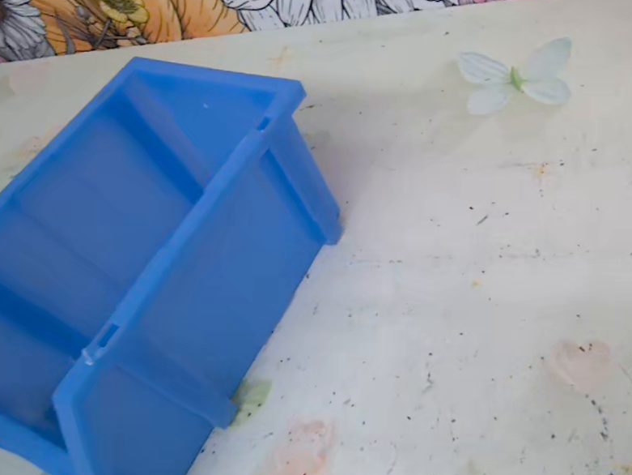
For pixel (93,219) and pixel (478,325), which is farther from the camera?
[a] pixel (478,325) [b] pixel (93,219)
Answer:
b
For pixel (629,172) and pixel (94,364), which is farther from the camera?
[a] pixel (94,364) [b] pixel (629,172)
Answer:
b
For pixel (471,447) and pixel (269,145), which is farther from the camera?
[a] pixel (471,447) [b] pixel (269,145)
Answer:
b
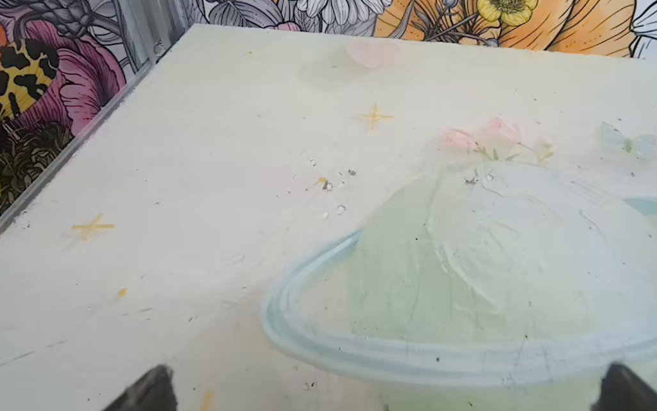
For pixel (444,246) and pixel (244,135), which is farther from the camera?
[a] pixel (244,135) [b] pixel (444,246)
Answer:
a
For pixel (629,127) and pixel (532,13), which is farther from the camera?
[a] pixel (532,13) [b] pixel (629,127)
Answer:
a
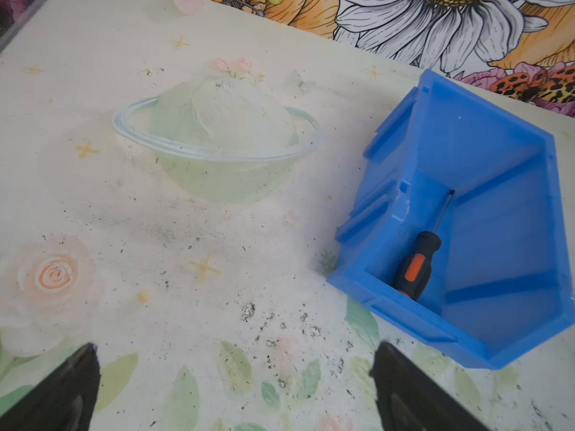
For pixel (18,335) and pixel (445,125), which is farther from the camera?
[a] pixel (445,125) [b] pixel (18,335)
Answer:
a
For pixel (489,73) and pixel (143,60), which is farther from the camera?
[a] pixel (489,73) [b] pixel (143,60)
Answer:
a
